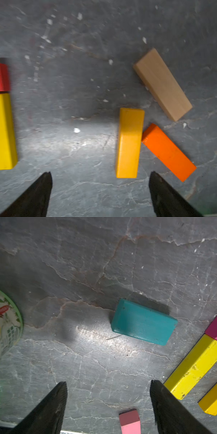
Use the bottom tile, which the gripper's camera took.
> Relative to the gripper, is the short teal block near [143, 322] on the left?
no
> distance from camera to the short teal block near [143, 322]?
approx. 11.6 centimeters
